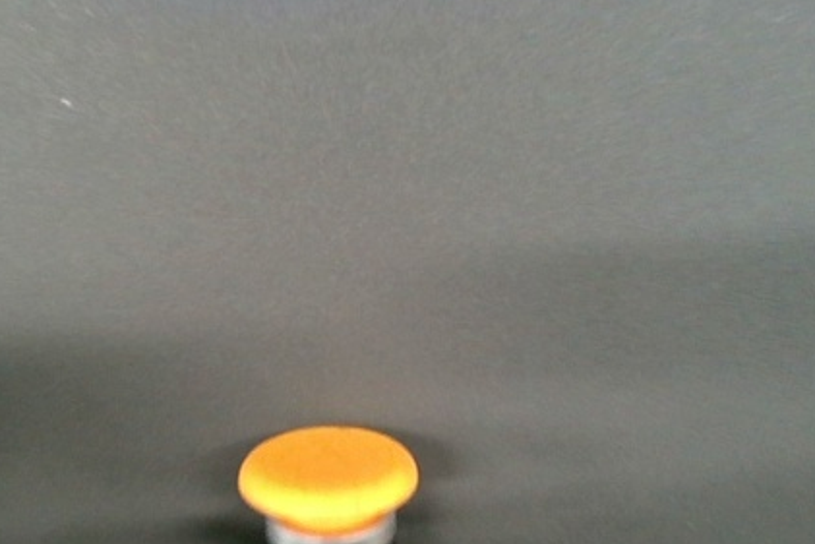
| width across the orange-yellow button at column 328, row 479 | 3.9 centimeters |
